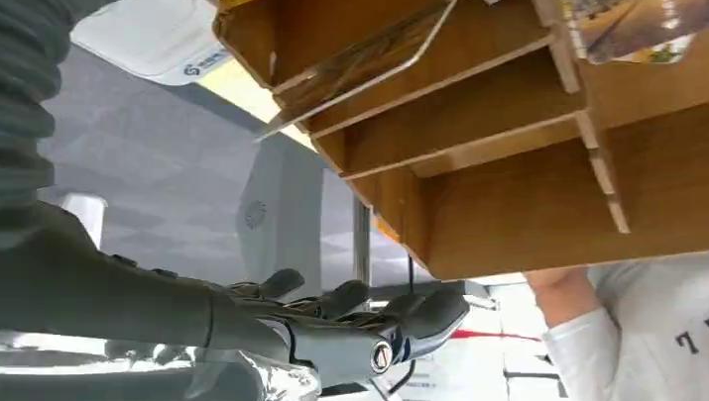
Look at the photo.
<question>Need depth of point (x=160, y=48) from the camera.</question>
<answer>0.224 m.</answer>
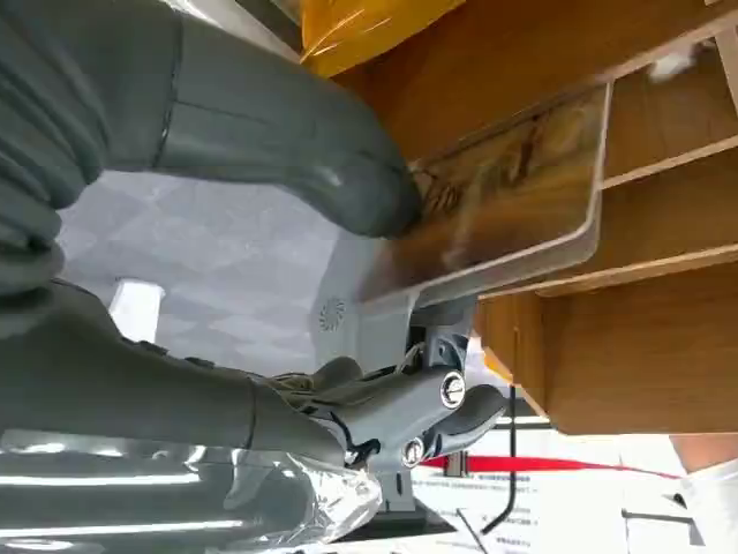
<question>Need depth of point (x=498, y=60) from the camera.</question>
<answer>0.129 m.</answer>
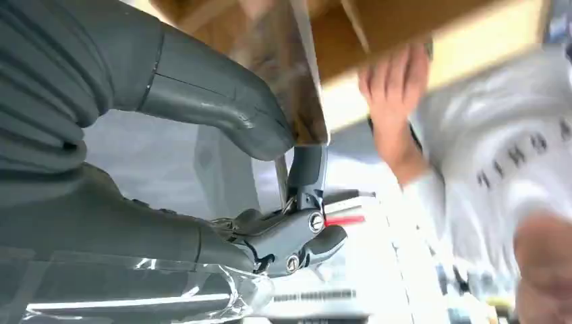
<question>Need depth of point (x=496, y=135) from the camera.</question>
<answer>0.653 m.</answer>
